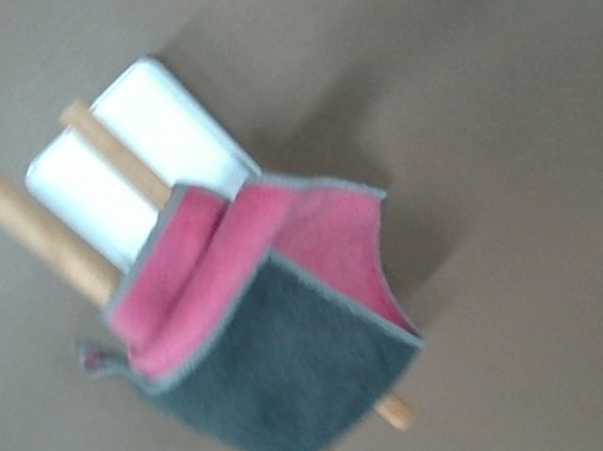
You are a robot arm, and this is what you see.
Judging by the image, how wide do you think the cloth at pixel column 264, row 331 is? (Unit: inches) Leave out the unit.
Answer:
5.7
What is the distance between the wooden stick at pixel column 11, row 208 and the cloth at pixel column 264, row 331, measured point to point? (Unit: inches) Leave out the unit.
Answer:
4.9
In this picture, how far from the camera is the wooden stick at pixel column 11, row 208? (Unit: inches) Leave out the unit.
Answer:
10.9
